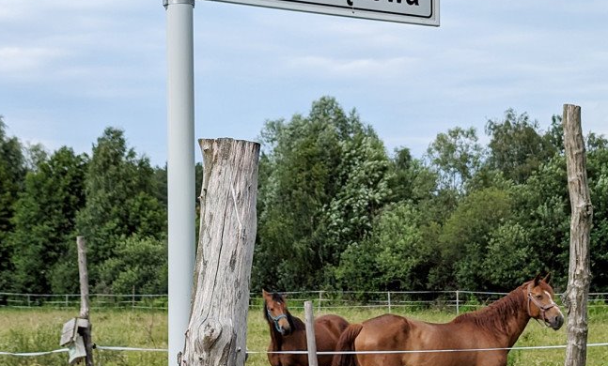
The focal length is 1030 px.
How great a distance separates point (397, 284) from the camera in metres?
28.4

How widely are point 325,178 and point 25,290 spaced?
1181 cm

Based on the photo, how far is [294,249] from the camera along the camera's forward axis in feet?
112

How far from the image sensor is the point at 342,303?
27645 millimetres

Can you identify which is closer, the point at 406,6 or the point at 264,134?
the point at 406,6

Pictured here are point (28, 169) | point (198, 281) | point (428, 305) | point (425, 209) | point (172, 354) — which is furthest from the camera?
point (28, 169)

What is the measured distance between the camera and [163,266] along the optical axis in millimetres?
33766

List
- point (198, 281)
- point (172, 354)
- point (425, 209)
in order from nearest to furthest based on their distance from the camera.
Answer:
1. point (198, 281)
2. point (172, 354)
3. point (425, 209)

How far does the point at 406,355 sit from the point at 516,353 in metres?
6.00

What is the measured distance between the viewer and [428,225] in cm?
3037

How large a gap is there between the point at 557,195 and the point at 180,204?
80.0ft

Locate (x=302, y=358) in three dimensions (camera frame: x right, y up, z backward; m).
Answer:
(-0.02, -1.57, -9.16)

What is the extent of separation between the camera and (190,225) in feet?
12.6

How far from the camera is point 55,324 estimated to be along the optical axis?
19.0 metres

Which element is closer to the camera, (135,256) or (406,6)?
(406,6)

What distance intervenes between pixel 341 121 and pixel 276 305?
120 ft

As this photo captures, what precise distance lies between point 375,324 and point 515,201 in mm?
20262

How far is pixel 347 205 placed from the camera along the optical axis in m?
35.4

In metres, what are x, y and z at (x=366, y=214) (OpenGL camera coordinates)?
(2.13, -1.08, -35.11)

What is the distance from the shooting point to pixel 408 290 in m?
28.2

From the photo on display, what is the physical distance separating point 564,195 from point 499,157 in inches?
719

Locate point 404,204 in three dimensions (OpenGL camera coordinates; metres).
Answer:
(3.36, -0.71, -34.13)

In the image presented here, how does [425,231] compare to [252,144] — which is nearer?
[252,144]
